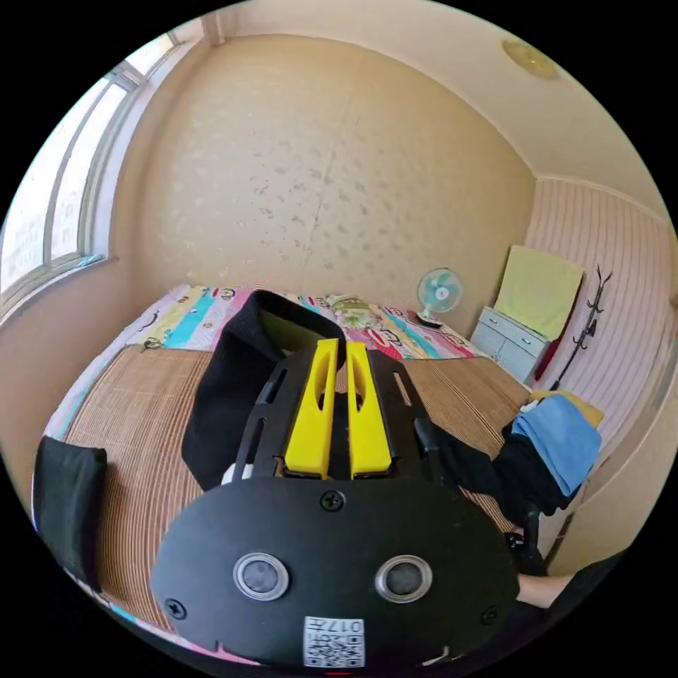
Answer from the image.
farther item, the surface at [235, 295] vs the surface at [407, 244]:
The surface at [407, 244].
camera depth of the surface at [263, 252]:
4 ft.
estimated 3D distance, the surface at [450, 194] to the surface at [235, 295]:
7 ft.
